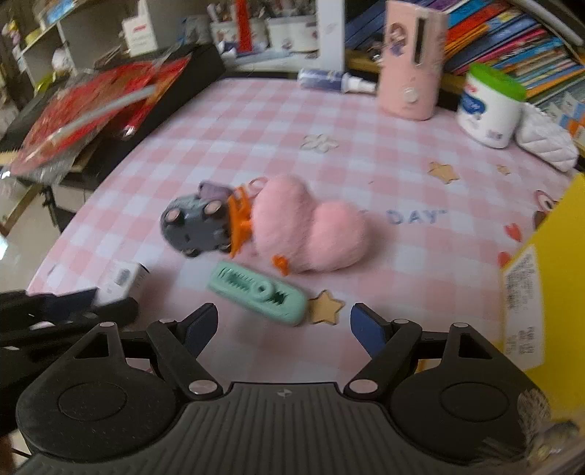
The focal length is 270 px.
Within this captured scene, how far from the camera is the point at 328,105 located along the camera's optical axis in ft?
1.151

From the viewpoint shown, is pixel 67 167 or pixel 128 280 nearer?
pixel 128 280

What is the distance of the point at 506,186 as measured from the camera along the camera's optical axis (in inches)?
9.64

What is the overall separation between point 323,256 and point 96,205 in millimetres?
273

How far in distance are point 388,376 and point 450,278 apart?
0.167 m

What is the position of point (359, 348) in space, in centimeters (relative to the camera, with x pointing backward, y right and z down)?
(-16.6, 5.1, 7.0)

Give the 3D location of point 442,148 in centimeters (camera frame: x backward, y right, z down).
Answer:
(-28.5, 20.1, -11.8)

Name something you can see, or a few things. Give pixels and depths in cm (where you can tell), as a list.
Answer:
- green lid [497,82]
- grey car [195,225]: 19.2 cm
- yellow box [544,292]
- mint-green stapler [257,292]: 17.5 cm
- spray bottle [335,80]: 35.8 cm

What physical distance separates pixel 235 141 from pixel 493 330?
0.329 metres

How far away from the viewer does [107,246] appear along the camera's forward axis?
23.1 cm

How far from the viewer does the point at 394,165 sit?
0.880 feet

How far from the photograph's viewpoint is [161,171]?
290 millimetres

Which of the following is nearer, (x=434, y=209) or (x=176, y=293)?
(x=176, y=293)

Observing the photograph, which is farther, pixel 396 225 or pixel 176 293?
pixel 396 225

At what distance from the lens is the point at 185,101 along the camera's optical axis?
1.309 ft

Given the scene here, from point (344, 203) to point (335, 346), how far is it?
94mm

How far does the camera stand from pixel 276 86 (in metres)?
0.405

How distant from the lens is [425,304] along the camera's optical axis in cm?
17.8
